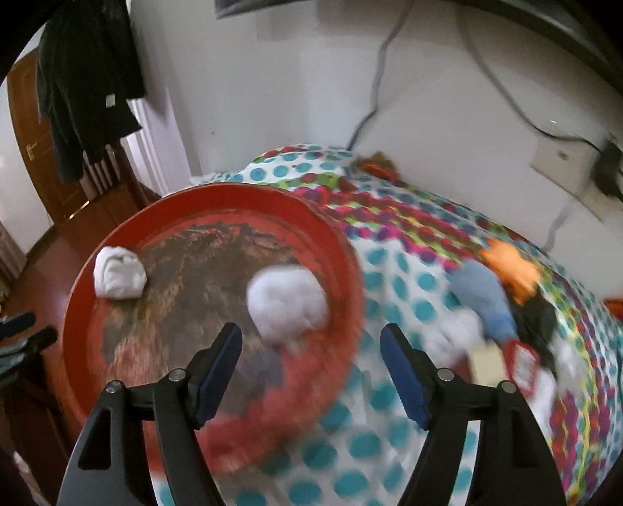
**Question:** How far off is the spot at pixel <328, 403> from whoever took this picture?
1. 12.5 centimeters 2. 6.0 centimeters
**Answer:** 1. 12.5 centimeters

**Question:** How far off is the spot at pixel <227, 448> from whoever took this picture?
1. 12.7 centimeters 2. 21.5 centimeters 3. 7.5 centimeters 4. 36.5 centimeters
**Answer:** 1. 12.7 centimeters

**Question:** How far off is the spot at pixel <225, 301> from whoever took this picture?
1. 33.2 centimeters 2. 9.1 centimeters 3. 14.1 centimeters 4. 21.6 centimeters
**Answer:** 4. 21.6 centimeters

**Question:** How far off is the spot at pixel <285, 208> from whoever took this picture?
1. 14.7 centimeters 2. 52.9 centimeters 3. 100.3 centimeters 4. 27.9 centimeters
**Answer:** 4. 27.9 centimeters

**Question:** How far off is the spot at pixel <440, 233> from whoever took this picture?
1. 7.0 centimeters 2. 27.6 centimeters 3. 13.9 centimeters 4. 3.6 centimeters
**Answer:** 2. 27.6 centimeters

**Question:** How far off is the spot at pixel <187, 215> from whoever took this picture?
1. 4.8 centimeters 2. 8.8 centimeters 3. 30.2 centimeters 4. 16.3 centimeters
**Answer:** 3. 30.2 centimeters

